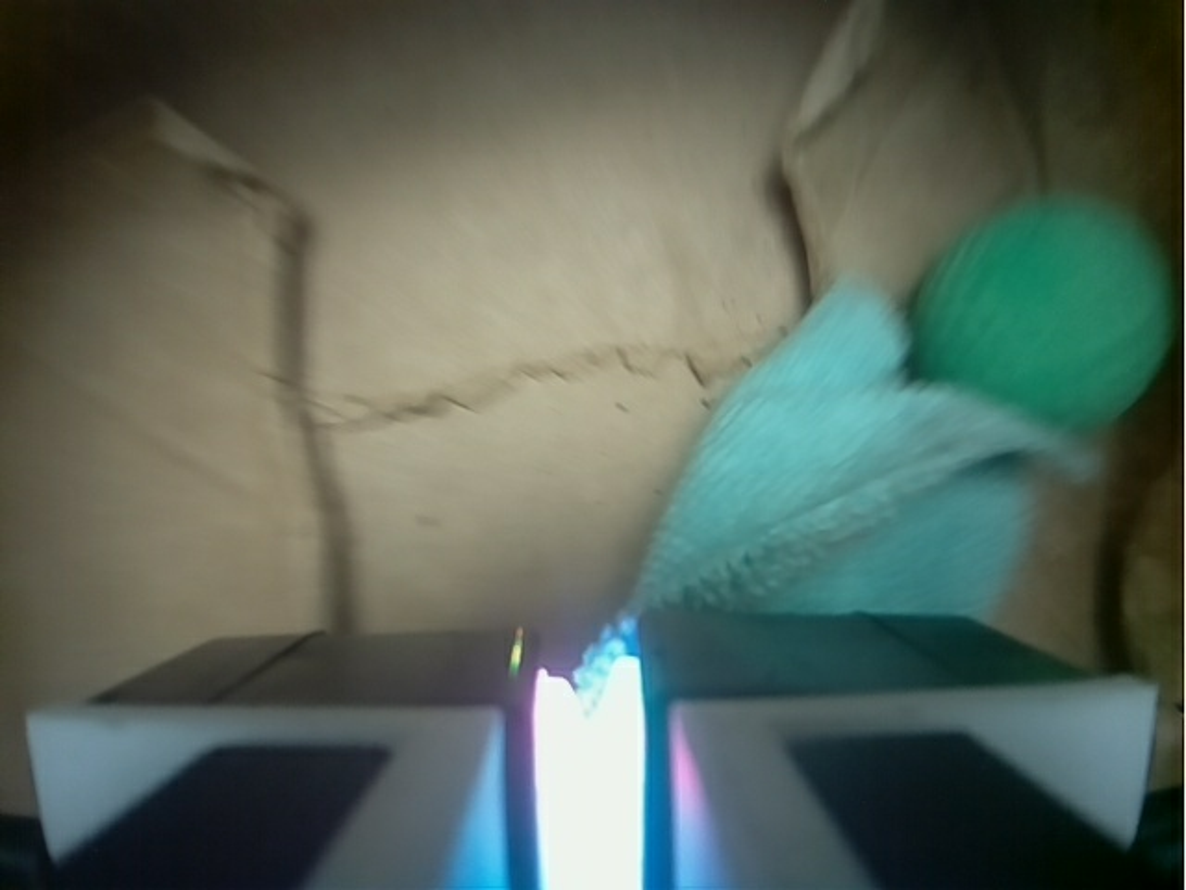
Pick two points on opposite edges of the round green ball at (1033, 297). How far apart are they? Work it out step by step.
Real size ≈ 3.9 cm
Opposite edges: (939, 263), (1167, 345)
Size in pixels = sqrt((1167 - 939)^2 + (345 - 263)^2) = 242 px
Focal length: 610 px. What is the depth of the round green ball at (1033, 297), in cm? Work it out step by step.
Distance from the camera = focal length * real size / size in pixels = 610 * 3.9 / 242 = 9.8 cm
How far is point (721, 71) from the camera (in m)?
0.118
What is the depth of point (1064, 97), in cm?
10.7
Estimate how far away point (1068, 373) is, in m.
0.091
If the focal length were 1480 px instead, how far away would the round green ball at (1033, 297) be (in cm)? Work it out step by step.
Distance from the camera = focal length * real size / size in pixels = 1480 * 3.9 / 242 = 23.9 cm
